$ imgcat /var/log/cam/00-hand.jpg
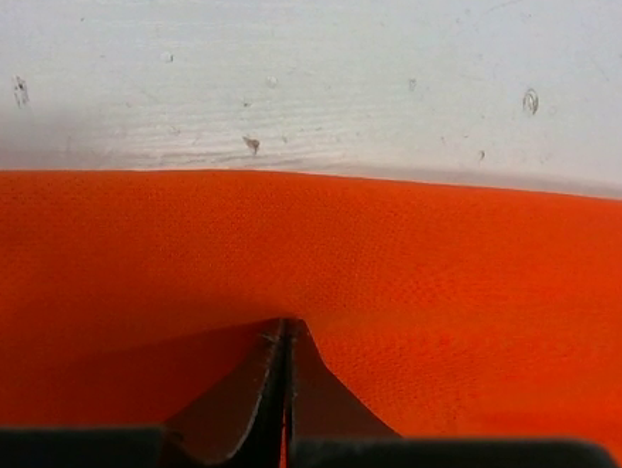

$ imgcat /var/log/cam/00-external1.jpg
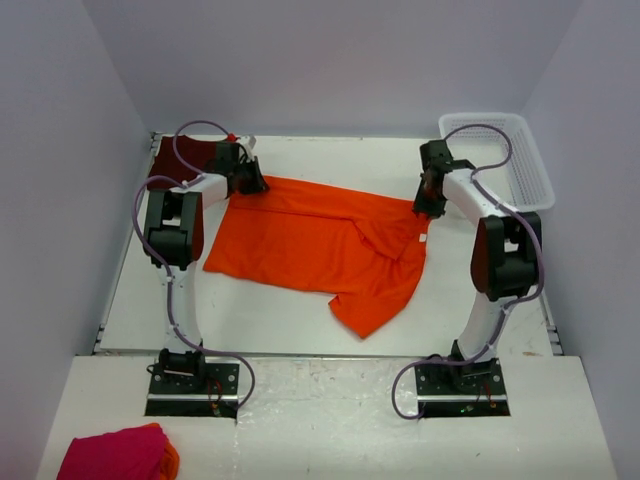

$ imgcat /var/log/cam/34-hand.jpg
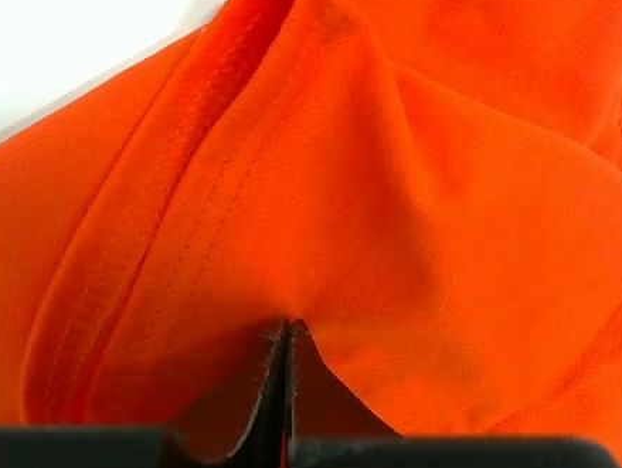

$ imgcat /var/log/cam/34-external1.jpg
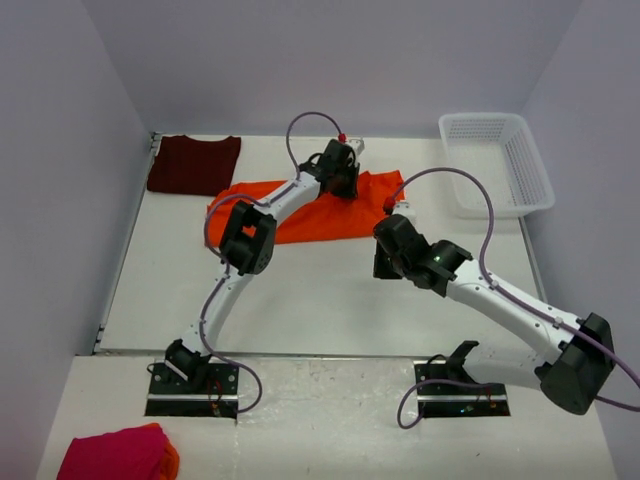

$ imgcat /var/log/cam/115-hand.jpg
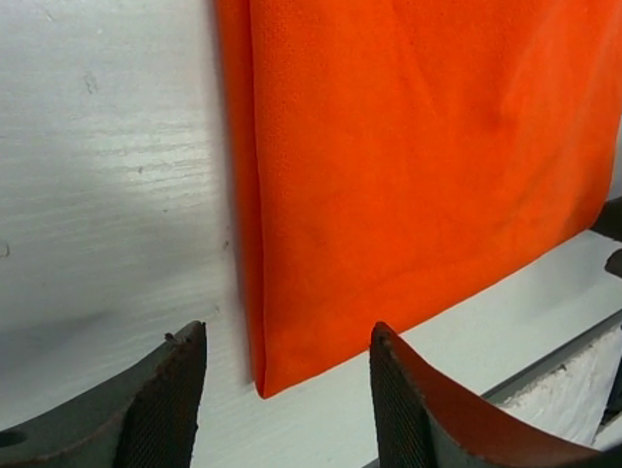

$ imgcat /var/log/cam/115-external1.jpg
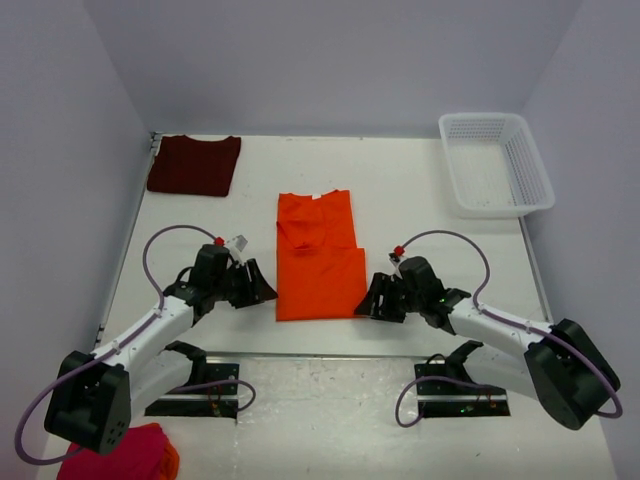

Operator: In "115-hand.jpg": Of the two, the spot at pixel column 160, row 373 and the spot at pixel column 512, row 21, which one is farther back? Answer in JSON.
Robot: {"result": "spot at pixel column 512, row 21"}
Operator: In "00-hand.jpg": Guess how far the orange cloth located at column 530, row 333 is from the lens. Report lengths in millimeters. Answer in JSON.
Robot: {"result_mm": 176}
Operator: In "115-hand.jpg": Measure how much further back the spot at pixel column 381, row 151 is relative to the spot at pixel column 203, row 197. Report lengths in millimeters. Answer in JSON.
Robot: {"result_mm": 27}
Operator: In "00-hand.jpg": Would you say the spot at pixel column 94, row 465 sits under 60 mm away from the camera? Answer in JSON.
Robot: {"result": true}
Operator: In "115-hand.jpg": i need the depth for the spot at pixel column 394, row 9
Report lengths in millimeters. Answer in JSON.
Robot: {"result_mm": 178}
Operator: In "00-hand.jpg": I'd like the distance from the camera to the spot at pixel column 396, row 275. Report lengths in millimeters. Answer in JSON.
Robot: {"result_mm": 154}
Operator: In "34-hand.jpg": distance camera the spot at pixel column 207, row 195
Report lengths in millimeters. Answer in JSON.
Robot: {"result_mm": 134}
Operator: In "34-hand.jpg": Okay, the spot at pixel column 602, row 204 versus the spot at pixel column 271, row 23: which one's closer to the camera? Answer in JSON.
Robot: {"result": "spot at pixel column 271, row 23"}
